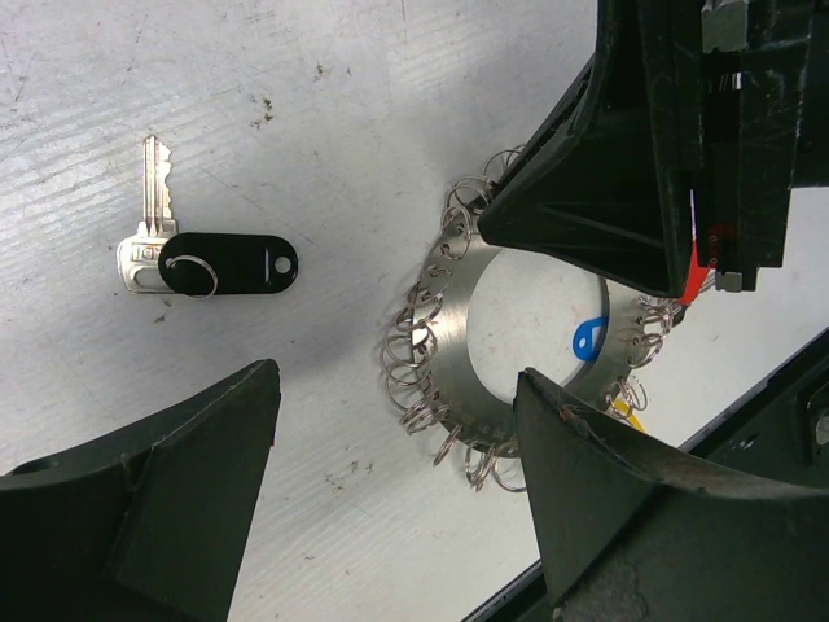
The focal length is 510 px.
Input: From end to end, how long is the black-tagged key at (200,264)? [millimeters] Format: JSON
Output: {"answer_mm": 48}
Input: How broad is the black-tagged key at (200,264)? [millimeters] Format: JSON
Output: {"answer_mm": 21}
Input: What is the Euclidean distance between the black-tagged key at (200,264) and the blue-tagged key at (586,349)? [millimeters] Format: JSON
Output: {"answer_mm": 195}
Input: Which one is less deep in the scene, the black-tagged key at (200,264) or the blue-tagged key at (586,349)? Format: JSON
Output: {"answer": "black-tagged key"}
